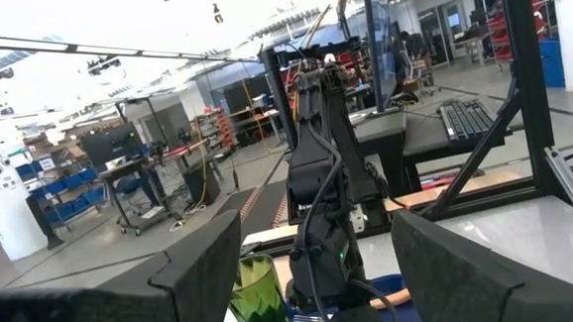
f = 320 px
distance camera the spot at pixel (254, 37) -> 5.24 meters.
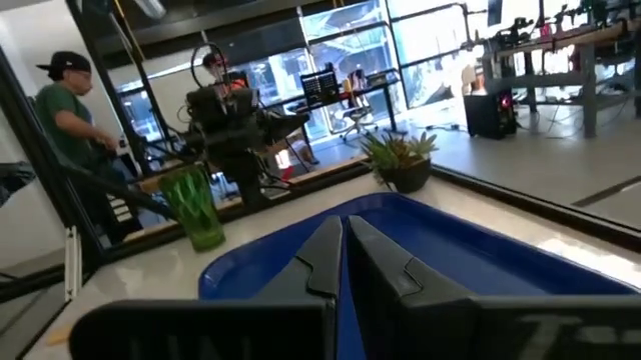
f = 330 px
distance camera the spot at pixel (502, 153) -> 2.85 meters.
